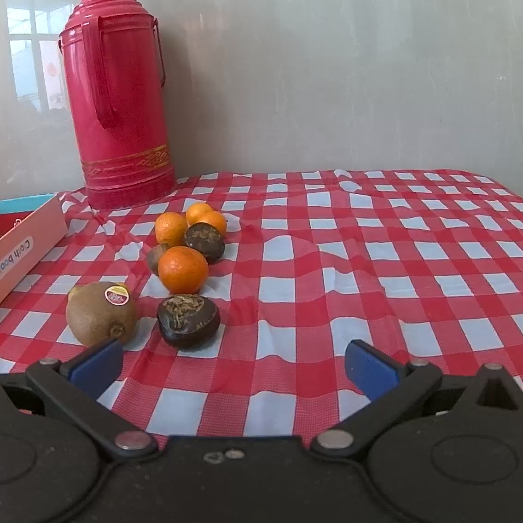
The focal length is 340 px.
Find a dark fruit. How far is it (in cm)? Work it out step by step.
Pixel: (188, 319)
Edges: (158, 322), (220, 322)
Apparent size = 220 - 158 = 62 px
True size ≈ 4.2 cm
Distance = focal length * true size / apparent size = 340 * 4.2 / 62 = 23.0 cm
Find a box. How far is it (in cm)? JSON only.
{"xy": [22, 234], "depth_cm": 32.8}
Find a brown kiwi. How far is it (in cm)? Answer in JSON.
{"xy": [101, 310], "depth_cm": 21.8}
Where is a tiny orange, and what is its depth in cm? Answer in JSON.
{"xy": [199, 209], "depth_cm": 37.6}
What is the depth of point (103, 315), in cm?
21.7
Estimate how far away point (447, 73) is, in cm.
43.8
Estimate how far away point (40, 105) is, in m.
0.55
